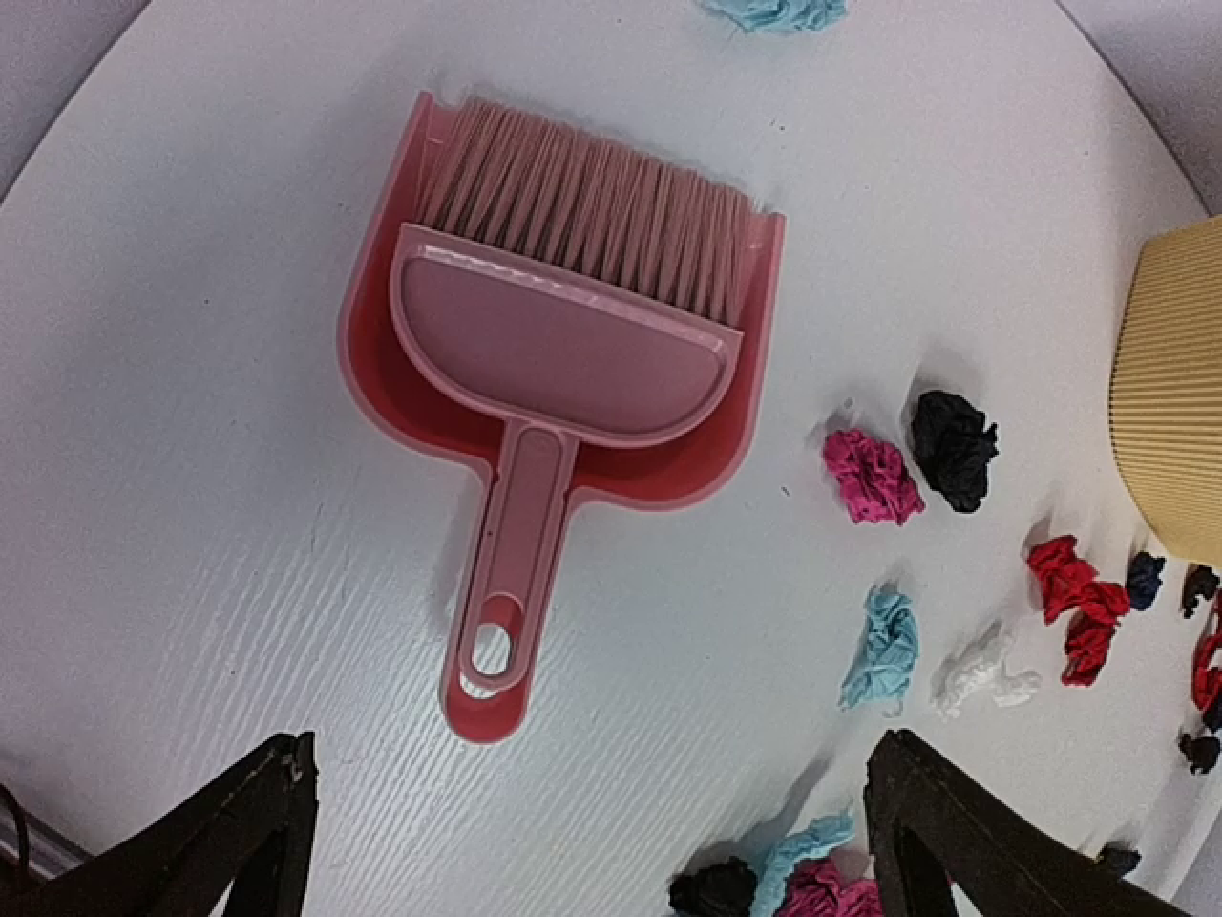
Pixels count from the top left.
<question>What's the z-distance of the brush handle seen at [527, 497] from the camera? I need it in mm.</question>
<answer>193 millimetres</answer>
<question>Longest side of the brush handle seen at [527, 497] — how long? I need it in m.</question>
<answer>0.098 metres</answer>
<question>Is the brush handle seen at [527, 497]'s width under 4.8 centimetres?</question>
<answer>Yes</answer>
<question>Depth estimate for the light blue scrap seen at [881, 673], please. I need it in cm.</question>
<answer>24.7 centimetres</answer>
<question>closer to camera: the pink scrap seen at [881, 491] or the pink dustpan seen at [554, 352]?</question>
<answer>The pink dustpan</answer>
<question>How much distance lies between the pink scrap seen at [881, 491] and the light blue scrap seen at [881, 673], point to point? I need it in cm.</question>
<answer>7.9 centimetres</answer>
